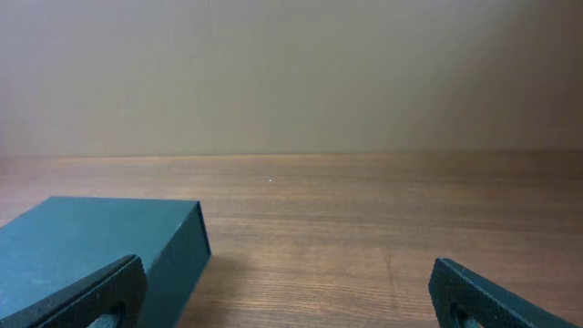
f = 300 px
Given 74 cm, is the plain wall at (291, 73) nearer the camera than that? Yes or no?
yes
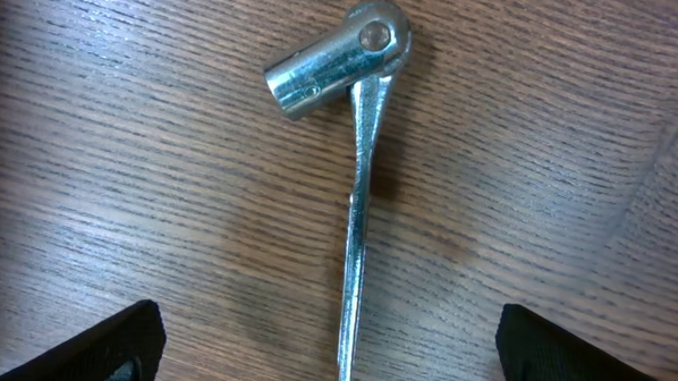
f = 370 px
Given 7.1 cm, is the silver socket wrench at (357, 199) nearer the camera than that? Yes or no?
no
